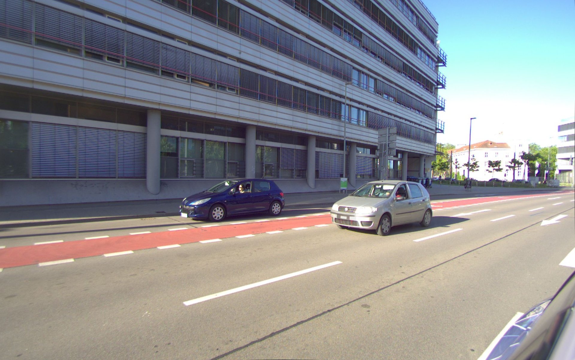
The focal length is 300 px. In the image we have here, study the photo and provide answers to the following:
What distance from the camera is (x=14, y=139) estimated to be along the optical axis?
11490 mm

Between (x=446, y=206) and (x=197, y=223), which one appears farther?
(x=446, y=206)

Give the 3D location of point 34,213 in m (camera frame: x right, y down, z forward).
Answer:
(-8.53, 1.22, 10.18)

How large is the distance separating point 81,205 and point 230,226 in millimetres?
7245

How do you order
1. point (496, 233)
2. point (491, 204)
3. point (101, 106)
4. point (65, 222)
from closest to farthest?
point (496, 233), point (65, 222), point (101, 106), point (491, 204)

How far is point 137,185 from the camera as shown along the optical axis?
13962 millimetres

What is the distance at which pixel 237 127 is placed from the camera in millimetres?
18518

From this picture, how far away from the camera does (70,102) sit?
12.5 metres

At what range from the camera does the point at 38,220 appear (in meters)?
9.15

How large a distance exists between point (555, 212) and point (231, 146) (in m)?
16.8

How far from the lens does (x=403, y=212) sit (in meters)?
8.55

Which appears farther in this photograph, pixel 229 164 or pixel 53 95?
pixel 229 164

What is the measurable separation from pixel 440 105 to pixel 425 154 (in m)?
8.21

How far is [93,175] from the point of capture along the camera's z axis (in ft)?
43.3

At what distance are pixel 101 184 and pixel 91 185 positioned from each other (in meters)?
0.38

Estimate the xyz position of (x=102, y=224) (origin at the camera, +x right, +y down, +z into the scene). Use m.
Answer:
(-5.62, 1.44, 9.23)

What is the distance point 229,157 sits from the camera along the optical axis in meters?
18.4

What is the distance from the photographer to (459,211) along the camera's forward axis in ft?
44.9

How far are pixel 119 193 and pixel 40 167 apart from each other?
9.63 feet

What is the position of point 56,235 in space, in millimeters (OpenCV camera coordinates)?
(-5741, 1436, 7502)

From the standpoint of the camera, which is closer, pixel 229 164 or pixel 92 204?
pixel 92 204

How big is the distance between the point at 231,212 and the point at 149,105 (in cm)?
676

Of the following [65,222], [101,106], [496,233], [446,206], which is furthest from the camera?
[446,206]
